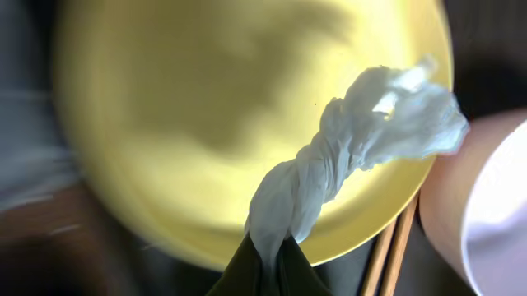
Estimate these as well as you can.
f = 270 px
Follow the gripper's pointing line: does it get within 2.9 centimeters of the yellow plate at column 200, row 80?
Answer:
no
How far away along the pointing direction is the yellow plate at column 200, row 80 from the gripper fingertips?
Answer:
7.2 centimeters
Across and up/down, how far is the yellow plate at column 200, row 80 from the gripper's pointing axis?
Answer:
3.4 centimeters to the left, 4.2 centimeters up
